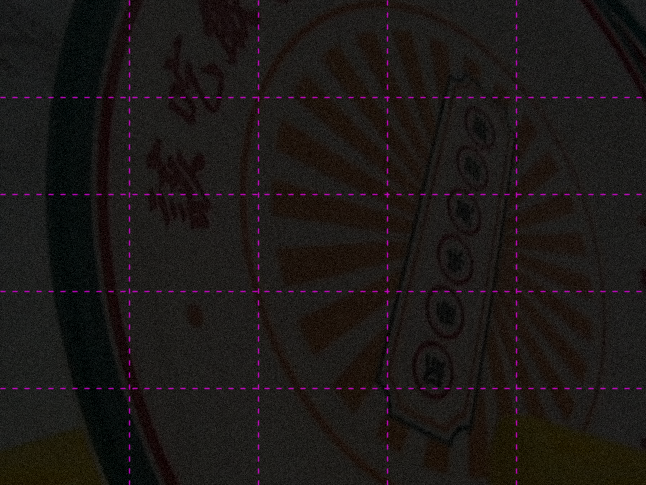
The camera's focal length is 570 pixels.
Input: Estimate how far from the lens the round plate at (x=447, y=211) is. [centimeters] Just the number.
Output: 16
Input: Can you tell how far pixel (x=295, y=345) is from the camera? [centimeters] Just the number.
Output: 13
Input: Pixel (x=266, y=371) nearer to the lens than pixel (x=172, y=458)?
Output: No
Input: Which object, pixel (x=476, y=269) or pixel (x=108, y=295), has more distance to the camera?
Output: pixel (x=476, y=269)
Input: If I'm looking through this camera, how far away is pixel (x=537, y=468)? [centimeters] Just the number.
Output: 8
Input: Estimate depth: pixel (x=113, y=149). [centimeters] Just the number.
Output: 10
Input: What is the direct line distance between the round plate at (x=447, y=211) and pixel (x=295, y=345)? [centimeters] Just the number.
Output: 6
